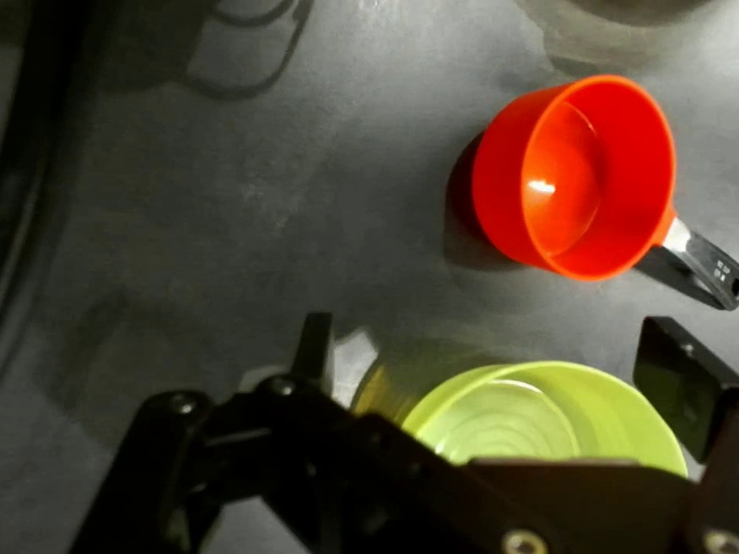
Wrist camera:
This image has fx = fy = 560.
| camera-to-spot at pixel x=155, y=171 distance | 224 mm |
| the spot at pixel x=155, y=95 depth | 222 mm |
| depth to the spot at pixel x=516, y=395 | 249 mm |
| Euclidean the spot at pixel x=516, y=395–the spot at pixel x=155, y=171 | 178 mm |
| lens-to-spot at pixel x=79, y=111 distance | 218 mm |
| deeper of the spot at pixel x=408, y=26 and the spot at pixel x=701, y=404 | The spot at pixel x=408, y=26 |
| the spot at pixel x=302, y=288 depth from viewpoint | 235 mm |
